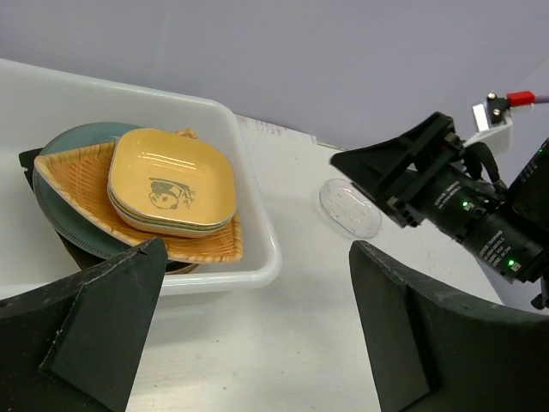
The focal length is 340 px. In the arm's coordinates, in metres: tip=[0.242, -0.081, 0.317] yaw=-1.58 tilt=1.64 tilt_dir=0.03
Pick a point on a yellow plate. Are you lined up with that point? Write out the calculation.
Yellow plate: at (171, 179)
Going straight down, the gripper lands at: (138, 407)
Offset right in the image ≈ -0.039 m, ignoring height (the point only appears right of the landing spot because of the viewpoint)
Offset up in the image ≈ 0.220 m
Image right, in the arm's axes = (cos(yaw), sin(yaw)) = (cos(-1.58), sin(-1.58)) = (-0.009, -1.000)
Image up, in the arm's axes = (-sin(yaw), cos(yaw)) = (1.000, -0.009)
Move = offset right × image right + offset up × image up = -0.039 × (-0.009, -1.000) + 0.220 × (1.000, -0.009) = (0.220, 0.037) m
Target = tip + move = (0.242, -0.081) + (0.220, 0.037) = (0.462, -0.044) m
Distance to move = √(0.220² + 0.037²) = 0.223 m
Lined up (within 0.02 m)? 0.223 ≥ 0.02, so no
